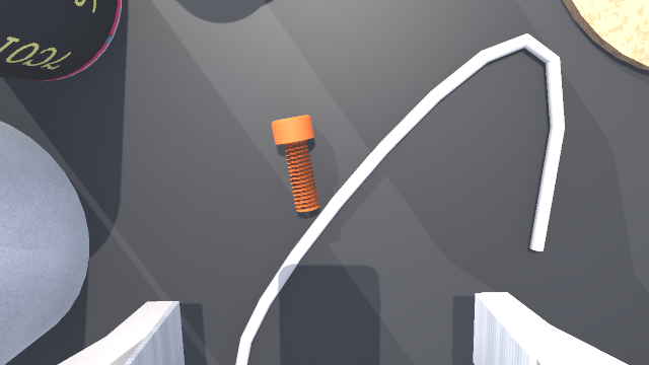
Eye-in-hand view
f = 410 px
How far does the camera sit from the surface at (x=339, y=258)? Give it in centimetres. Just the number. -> 14.2
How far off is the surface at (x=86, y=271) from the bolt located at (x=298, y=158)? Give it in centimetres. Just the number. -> 8.4
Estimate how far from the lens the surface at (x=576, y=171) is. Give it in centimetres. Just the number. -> 13.7
